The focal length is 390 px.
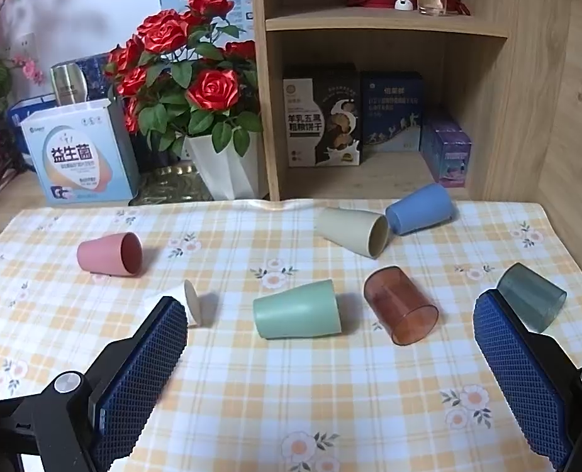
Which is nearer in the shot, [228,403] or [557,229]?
[228,403]

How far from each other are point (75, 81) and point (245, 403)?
0.833 m

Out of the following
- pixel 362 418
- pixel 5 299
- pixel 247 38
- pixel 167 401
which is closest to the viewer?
pixel 362 418

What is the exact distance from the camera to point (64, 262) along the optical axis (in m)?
0.657

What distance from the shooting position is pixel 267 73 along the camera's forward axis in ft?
1.937

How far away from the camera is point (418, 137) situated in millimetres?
941

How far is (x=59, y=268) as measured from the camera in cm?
64.3

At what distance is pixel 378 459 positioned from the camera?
14.26 inches

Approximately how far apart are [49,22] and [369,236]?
1086 millimetres

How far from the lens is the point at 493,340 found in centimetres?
9.7

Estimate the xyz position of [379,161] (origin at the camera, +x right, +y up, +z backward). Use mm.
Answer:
(219, 185, -933)

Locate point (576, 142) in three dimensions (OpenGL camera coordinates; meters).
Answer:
(0.495, 0.152, -0.528)

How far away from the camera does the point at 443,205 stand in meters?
0.647

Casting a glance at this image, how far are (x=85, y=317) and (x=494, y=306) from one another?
604 millimetres

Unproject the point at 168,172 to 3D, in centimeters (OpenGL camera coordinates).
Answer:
(-31.9, 15.8, -96.3)

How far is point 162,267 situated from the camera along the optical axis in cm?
63.8

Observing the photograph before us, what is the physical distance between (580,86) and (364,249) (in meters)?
0.474

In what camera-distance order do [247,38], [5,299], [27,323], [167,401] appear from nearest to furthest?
[167,401]
[27,323]
[5,299]
[247,38]

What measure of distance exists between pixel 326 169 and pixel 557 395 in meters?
0.877

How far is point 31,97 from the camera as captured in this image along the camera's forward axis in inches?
39.56

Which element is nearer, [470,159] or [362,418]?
[362,418]

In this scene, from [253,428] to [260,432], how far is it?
0.033 ft
